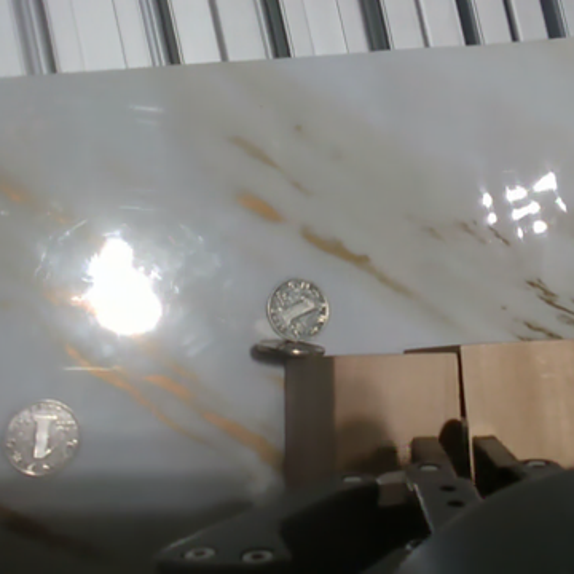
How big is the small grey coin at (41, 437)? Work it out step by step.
Actual span ≈ 2.3 cm
Endpoints: (27, 409), (57, 469)
Apparent span = sqrt((57 - 27)^2 + (469 - 409)^2) = 67 px
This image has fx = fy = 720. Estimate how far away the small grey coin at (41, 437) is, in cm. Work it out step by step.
Distance from the camera = focal length * actual span / apparent span = 720 * 2.3 / 67 = 24.7 cm
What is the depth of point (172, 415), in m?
0.260
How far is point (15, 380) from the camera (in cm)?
24.5
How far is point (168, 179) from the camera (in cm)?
27.0
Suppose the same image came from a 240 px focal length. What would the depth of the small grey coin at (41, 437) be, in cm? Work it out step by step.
Distance from the camera = focal length * actual span / apparent span = 240 * 2.3 / 67 = 8.2 cm
